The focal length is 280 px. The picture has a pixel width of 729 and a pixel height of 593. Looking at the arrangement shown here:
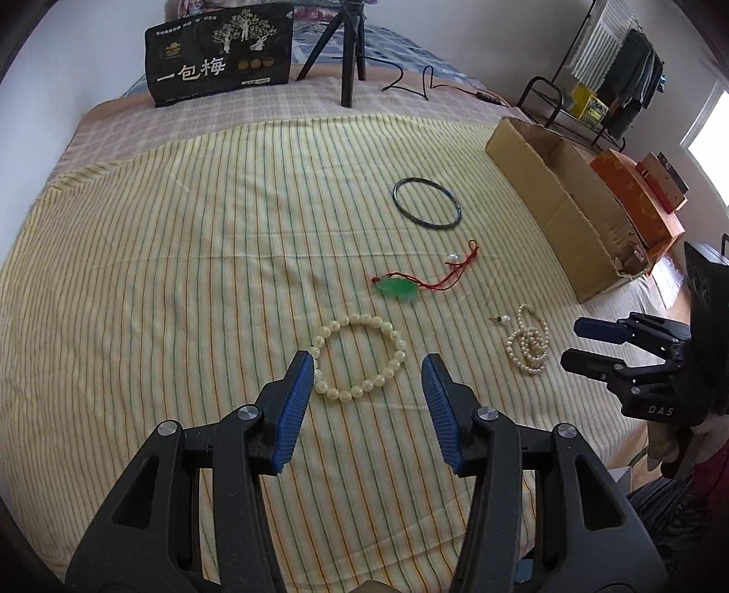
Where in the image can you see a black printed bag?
(219,57)

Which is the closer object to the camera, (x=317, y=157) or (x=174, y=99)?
(x=317, y=157)

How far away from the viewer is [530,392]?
0.182 meters

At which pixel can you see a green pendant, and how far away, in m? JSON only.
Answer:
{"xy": [395, 288], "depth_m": 0.199}

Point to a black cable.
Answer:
[428,85]

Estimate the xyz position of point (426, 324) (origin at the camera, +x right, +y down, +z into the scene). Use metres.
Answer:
(0.043, 0.025, 0.192)

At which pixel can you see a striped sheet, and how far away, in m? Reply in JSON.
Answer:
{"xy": [182, 274], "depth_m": 0.169}

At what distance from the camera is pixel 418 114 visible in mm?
361

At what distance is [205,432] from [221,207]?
0.618 ft

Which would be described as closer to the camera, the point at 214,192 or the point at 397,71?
the point at 214,192

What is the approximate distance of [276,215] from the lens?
0.693 ft

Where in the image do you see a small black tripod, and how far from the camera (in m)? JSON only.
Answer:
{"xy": [346, 50], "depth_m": 0.294}

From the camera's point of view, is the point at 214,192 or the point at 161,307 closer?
the point at 161,307

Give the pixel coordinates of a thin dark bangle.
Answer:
(427, 202)

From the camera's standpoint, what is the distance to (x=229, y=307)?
6.62 inches

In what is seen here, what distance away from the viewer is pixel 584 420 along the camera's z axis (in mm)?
176

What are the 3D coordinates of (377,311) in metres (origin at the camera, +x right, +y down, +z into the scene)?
(0.008, 0.016, 0.190)

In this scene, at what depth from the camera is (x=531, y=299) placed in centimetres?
22.6

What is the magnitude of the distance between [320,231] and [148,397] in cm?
17.3

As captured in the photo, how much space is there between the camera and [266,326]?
0.169 m

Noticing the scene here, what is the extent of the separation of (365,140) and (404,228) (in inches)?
5.29

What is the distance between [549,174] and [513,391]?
23.0 cm

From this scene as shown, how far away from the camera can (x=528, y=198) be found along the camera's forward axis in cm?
28.9
